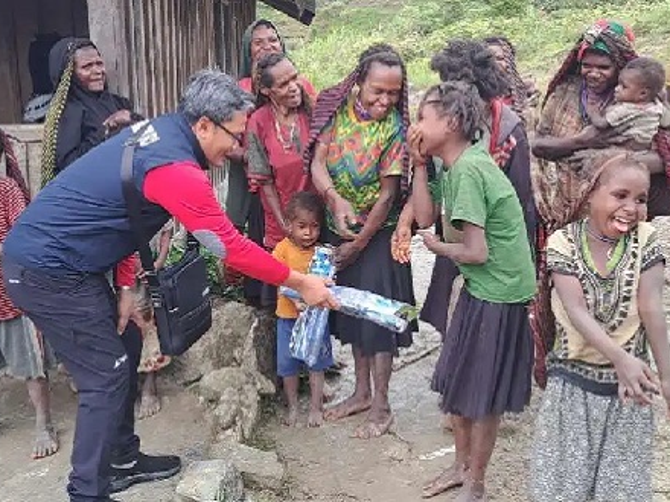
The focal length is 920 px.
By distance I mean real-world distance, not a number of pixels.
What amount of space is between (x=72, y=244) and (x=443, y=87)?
57.6 inches

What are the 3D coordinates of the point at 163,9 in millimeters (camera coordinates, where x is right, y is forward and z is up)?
(-1020, 5443, 1437)

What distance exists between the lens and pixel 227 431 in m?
4.21

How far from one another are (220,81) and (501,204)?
3.65ft

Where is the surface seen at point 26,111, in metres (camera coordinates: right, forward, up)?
(-1.66, 4.90, 0.75)

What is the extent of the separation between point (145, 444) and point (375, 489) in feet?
3.58

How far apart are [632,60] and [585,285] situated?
153 centimetres

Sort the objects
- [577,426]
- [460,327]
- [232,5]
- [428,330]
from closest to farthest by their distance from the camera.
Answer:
[577,426], [460,327], [428,330], [232,5]

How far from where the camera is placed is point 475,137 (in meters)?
3.49

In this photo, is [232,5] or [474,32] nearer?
[232,5]

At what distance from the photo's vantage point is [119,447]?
3811mm

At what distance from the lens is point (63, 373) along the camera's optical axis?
5.06 meters

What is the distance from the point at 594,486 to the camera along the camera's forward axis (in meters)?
3.08

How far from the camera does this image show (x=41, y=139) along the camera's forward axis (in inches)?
180

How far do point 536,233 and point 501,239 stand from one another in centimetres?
90

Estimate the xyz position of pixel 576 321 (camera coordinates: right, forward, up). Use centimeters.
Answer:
(75, 289, -22)

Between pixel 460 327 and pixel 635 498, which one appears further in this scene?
pixel 460 327

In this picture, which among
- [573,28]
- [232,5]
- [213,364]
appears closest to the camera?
[213,364]

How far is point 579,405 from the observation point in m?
3.02

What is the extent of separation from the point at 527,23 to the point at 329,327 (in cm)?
1640

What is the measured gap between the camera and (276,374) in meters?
4.93

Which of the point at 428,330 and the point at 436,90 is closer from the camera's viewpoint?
the point at 436,90

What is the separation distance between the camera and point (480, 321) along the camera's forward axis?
3.53 metres
